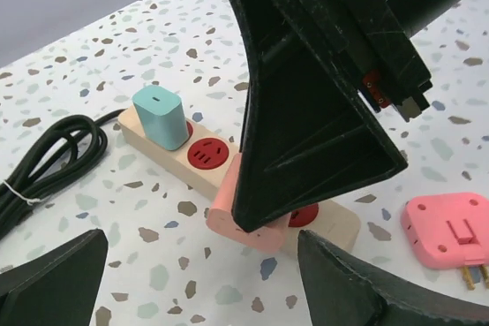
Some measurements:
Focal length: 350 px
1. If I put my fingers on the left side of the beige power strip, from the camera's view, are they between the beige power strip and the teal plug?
yes
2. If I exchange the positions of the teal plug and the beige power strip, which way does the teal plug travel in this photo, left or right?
right
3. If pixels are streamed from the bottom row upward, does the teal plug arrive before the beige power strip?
no
